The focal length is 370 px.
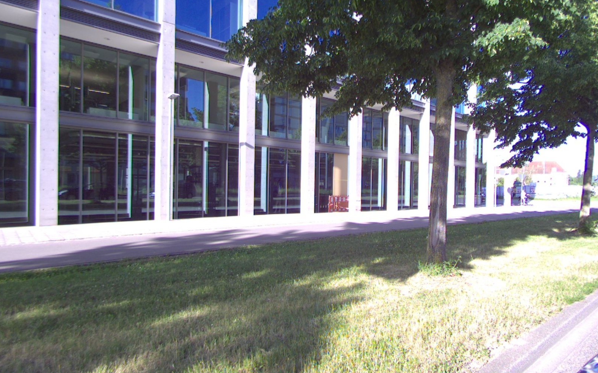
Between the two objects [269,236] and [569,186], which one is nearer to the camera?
[269,236]

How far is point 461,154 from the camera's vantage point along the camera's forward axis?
33423 mm

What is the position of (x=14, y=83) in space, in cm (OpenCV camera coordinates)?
(-967, -339, 1248)

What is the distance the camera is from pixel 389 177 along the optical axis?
2390 centimetres

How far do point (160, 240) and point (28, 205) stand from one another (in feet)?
26.8

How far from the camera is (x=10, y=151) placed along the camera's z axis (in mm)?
12481

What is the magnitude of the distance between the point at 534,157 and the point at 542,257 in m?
8.23

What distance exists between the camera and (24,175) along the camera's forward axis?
1277cm

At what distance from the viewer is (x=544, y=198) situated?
48522 mm

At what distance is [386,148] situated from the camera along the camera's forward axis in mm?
26263

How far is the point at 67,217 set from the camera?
15.1m

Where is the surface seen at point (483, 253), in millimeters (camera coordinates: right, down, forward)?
(4116, 1437, 8316)

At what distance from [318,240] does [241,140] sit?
24.6 ft

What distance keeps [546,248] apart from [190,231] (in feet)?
30.6

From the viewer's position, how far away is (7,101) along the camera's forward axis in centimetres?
1250

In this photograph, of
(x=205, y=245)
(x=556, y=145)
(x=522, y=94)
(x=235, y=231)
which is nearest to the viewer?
(x=205, y=245)

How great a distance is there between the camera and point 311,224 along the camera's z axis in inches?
548

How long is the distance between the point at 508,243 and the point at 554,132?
633cm

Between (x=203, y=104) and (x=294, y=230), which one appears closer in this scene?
(x=294, y=230)

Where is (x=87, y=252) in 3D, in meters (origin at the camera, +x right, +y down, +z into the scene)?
(-4.44, 1.34, 7.73)

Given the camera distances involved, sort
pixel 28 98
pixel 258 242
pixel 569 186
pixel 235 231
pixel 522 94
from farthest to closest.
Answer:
pixel 569 186 → pixel 522 94 → pixel 28 98 → pixel 235 231 → pixel 258 242

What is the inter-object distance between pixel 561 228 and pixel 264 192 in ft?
46.6

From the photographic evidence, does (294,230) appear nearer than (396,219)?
Yes
